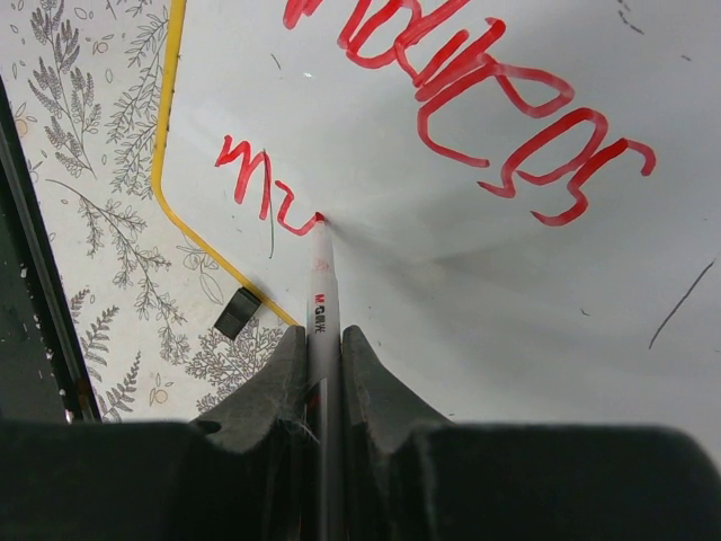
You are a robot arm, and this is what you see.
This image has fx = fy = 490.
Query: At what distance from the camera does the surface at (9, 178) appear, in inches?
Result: Approx. 10.6 inches
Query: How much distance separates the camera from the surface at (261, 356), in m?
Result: Approx. 0.267 meters
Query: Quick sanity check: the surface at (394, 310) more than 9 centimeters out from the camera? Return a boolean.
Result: True
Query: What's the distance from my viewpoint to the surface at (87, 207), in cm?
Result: Approx. 26.7 centimeters
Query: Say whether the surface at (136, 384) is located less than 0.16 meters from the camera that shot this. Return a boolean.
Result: False
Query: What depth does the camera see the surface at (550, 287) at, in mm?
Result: Approx. 155 millimeters
